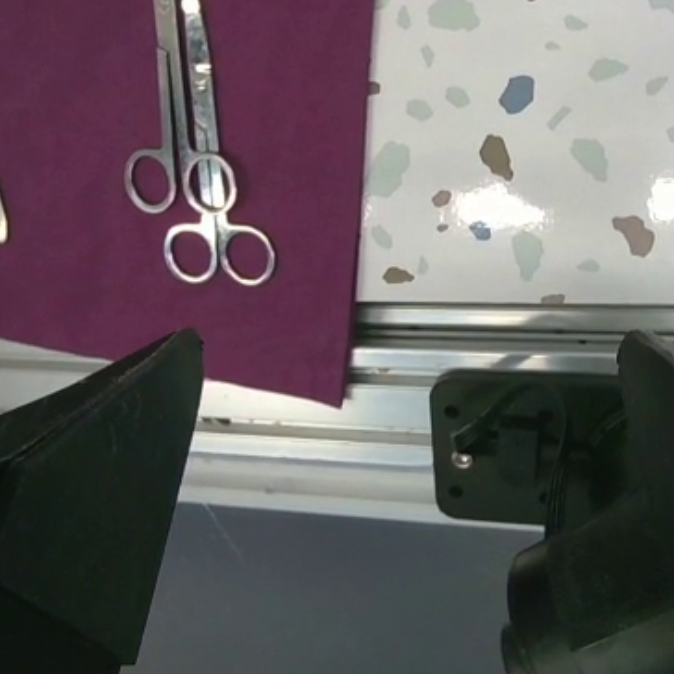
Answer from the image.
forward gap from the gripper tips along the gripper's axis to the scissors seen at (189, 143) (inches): 6.3
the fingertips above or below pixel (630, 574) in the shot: above
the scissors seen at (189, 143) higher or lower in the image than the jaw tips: higher
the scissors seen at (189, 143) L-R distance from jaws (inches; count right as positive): -3.8
